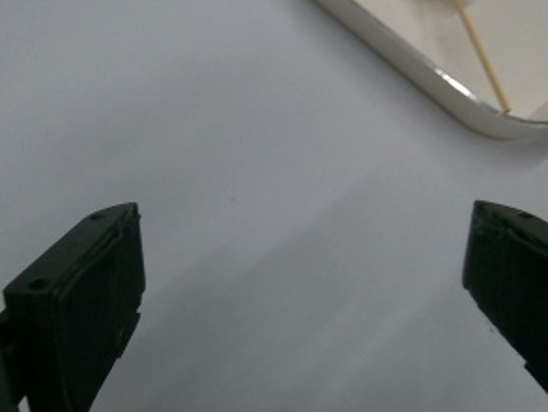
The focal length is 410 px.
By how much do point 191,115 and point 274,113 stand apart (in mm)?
32

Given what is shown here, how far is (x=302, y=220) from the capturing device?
14.1 cm

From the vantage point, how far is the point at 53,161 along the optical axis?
0.141 meters

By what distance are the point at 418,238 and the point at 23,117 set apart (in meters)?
0.151

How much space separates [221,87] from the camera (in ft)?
0.541

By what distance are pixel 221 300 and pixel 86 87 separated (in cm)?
10.1

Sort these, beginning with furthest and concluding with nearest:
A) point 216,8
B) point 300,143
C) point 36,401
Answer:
point 216,8 → point 300,143 → point 36,401

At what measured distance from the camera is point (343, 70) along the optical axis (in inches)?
6.93

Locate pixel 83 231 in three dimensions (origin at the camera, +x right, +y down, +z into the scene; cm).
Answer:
(-3.7, 0.5, 7.7)

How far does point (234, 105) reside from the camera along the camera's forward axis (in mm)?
161

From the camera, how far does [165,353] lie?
11.7 centimetres

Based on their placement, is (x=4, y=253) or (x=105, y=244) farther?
(x=4, y=253)

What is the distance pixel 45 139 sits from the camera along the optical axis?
0.145 meters

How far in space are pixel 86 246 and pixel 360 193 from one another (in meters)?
0.102

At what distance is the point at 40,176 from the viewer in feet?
0.452

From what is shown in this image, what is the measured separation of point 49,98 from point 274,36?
0.320ft

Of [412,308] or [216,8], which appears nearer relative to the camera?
[412,308]

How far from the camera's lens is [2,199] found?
13.3 cm

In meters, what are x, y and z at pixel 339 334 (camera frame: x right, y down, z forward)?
(0.020, 0.039, 0.125)

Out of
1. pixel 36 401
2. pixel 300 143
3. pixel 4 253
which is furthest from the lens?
pixel 300 143

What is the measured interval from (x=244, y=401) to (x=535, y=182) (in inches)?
5.34

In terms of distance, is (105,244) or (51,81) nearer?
(105,244)

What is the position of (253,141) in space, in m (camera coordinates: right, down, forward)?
(-0.008, -0.025, 0.154)
